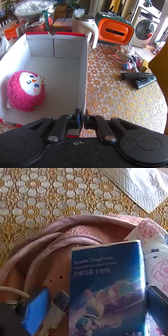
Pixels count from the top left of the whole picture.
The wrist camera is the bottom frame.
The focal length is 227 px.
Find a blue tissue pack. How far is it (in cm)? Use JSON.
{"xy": [108, 295], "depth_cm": 13.4}
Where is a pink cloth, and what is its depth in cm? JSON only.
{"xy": [76, 231], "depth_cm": 18.9}
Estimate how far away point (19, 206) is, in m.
0.26
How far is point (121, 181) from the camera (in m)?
0.31
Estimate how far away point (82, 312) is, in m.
0.13
